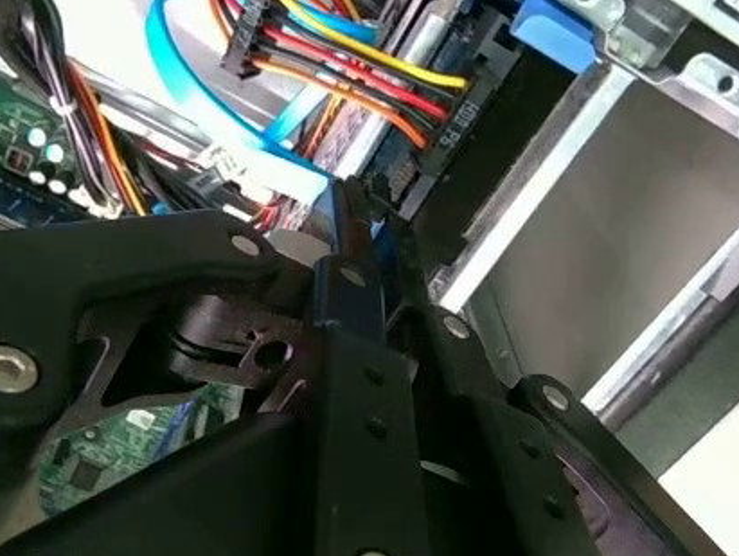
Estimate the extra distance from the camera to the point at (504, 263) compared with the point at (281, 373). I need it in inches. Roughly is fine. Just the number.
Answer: 8
